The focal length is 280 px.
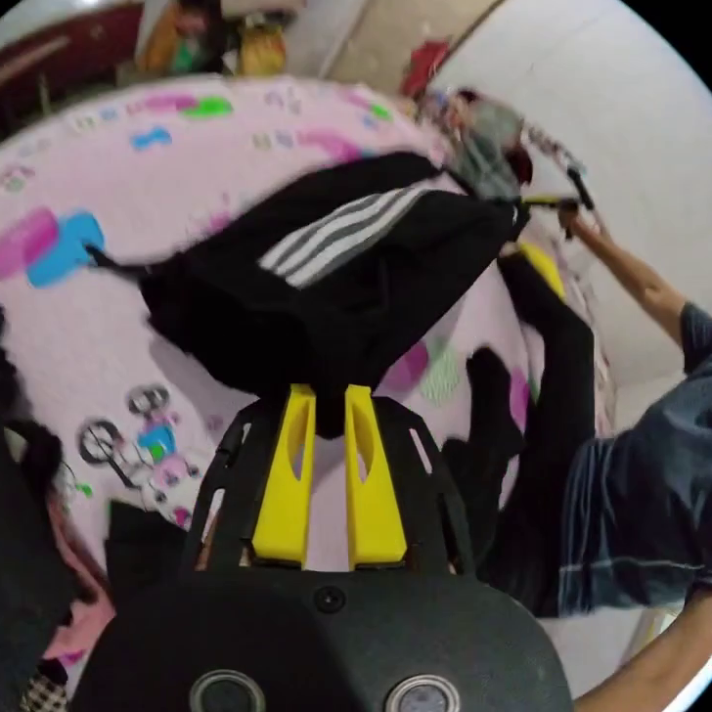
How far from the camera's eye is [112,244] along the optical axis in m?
0.235

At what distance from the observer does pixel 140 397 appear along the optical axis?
0.693 ft

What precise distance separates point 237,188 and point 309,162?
171 mm

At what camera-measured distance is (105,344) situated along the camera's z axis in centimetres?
20.5

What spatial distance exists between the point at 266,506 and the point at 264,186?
0.449 m

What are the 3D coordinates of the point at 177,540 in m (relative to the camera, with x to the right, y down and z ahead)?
(-0.156, 0.161, 0.173)

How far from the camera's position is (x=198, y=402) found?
240mm

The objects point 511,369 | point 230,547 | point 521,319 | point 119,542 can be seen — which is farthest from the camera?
point 521,319

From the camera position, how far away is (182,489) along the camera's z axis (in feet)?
0.674

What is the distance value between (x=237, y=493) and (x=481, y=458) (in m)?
0.380

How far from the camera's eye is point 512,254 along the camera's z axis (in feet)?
2.131

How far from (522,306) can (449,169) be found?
1.550ft

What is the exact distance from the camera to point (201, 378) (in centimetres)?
24.9

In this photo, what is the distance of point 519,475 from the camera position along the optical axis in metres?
0.448

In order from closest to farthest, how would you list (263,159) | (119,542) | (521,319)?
(119,542) → (263,159) → (521,319)

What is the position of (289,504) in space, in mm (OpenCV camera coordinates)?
(-18, 40, 66)

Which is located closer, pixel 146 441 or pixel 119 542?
pixel 119 542

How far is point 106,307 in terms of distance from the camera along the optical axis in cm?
21.5

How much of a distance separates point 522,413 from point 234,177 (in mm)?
691

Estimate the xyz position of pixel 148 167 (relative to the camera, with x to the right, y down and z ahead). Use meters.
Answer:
(-0.295, -0.299, 0.286)

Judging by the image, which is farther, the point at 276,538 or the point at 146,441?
the point at 146,441

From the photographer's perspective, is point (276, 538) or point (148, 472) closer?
point (276, 538)

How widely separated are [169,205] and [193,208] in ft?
0.110
